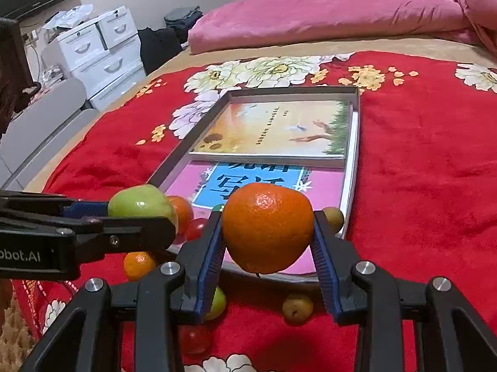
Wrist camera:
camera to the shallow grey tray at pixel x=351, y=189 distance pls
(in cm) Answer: ~21.5 centimetres
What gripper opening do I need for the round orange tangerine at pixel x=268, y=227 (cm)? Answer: ~3.8 centimetres
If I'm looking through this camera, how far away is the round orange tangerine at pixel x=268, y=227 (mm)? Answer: ~96 millimetres
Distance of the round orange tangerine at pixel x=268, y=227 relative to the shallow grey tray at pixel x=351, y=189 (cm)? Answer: ~13.8 centimetres
